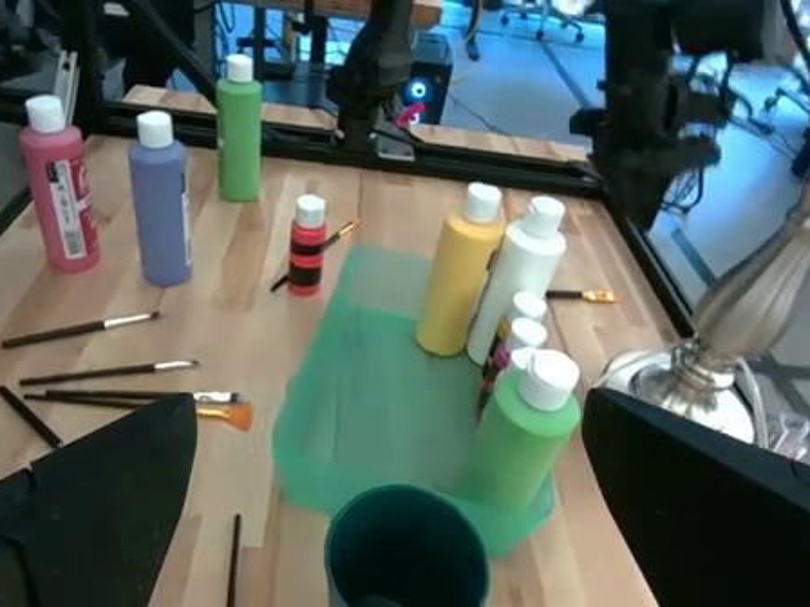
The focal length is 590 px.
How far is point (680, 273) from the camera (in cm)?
236.1
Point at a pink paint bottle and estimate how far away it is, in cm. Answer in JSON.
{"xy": [49, 136], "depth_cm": 49.4}
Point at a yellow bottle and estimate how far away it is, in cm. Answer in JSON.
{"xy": [470, 232], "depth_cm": 46.1}
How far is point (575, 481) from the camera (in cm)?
46.5
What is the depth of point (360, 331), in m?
0.567
